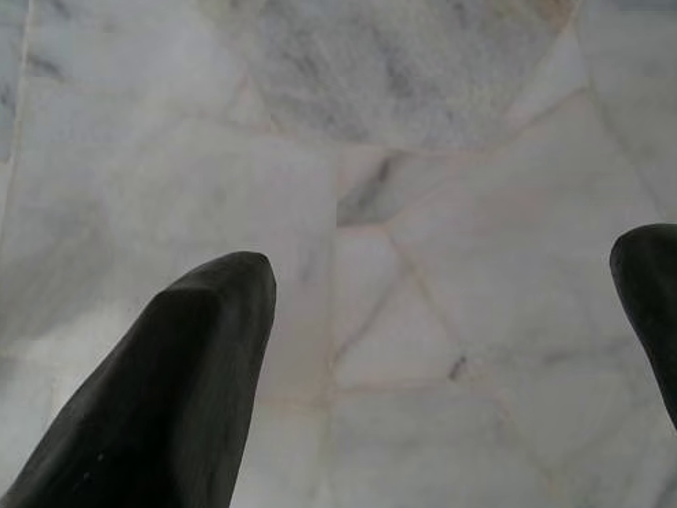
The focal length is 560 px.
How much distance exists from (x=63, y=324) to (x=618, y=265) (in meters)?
0.670

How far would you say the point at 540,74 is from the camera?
0.668 meters

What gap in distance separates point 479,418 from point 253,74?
509mm

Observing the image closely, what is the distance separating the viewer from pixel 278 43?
0.644 meters

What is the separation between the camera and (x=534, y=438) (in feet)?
2.342

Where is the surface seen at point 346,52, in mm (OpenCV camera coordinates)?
(10, -242, 650)

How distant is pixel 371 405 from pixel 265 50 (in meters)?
0.452

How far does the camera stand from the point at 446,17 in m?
0.653

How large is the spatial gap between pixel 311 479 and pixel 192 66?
0.522 metres

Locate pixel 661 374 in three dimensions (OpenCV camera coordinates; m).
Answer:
(0.052, 0.019, 0.088)

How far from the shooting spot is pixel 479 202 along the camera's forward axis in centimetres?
67.7

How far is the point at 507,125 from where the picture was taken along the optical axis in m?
0.671

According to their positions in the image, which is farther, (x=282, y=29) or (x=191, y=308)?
(x=282, y=29)

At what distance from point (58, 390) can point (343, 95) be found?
482 mm

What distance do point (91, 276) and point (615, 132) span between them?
67.2cm

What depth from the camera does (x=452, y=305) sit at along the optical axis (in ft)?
2.258

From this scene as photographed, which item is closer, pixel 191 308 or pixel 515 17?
pixel 191 308

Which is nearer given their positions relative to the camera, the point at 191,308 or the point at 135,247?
the point at 191,308

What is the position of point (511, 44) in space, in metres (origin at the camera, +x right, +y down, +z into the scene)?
(0.215, -0.260, 0.662)

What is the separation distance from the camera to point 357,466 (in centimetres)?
70.2

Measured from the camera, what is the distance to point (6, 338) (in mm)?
650
